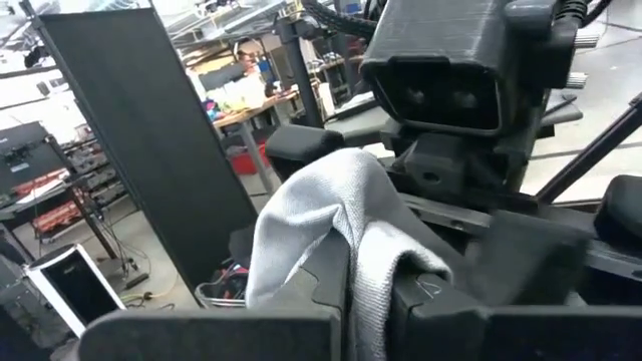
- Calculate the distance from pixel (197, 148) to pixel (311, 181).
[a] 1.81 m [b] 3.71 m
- [a]
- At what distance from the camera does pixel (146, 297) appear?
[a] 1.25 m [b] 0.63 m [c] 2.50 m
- [c]
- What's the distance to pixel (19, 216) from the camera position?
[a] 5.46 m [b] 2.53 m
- [b]
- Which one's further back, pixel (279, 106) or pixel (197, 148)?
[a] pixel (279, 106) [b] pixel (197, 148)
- [a]
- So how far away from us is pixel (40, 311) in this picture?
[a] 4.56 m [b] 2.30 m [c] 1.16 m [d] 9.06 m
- [b]
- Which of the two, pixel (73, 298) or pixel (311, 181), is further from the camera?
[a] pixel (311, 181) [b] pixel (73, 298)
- [b]
